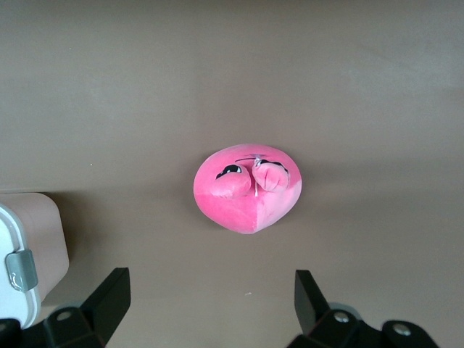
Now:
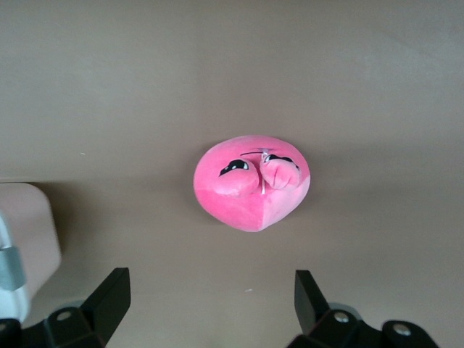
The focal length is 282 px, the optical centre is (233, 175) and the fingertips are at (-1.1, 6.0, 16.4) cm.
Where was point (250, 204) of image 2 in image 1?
[245, 206]
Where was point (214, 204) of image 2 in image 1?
[212, 208]
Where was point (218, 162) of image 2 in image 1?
[215, 168]
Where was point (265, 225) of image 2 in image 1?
[260, 227]
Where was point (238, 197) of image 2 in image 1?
[232, 198]
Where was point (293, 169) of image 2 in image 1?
[281, 171]
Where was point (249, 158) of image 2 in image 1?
[243, 163]
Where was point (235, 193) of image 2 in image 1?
[229, 194]
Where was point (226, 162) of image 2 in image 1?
[222, 168]
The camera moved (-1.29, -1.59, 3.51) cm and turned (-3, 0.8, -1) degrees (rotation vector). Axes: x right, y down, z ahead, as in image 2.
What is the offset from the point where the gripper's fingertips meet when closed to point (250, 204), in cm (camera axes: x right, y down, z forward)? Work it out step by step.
Same point in image 1: (245, 206)
Lens distortion: small
With the camera's turn undone = (245, 206) rotated by (3, -0.8, 1) degrees = (241, 191)
Parallax in y = 191 - 204 = -13 px
Pixels from centre = 191 - 175 = 16 px
Depth = (focal length × move down - pixels from centre × move ahead) / parallax = (282 × (-1.59) - 16 × 3.51) / (-13) = (-448.38 - 56.16) / (-13) = -504.54 / (-13) = 38.8 cm
Right of the camera = (x - centre x) × depth / focal length = (250 - 233) × 38.8 / 282 = 2.3 cm
Down from the camera = (y - centre y) × depth / focal length = (204 - 175) × 38.8 / 282 = 4.0 cm
From the fingertips = (right, down, depth) - fingertips = (2.3, 4.0, 38.8) - (-1.1, 6.0, 16.4) = (3.4, -2.0, 22.4) cm
Would closing now pinch that exact spot? no
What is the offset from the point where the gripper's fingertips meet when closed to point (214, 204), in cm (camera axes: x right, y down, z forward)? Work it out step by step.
Same point in image 1: (212, 208)
Lens distortion: small, but the shift is too small to rely on once the turn is undone
Depth ≈ 42.3 cm
Right of the camera ≈ -2.9 cm
Down from the camera ≈ 4.5 cm
From the fingertips = (right, down, depth) - fingertips = (-2.9, 4.5, 42.3) - (-1.1, 6.0, 16.4) = (-1.8, -1.5, 25.9) cm
Would closing now pinch that exact spot? no
